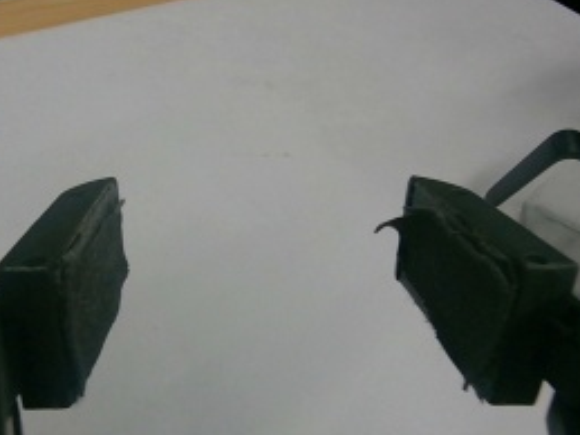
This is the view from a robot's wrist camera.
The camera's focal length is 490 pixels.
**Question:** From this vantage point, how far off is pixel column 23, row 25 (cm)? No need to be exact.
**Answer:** 34 centimetres

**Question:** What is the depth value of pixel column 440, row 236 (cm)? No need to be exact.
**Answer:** 10 centimetres

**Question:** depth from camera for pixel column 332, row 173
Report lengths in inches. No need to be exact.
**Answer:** 12 inches

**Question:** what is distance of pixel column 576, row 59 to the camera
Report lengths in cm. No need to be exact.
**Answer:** 51 centimetres

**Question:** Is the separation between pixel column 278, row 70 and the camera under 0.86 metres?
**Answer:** yes

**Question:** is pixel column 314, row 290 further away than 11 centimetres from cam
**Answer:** yes

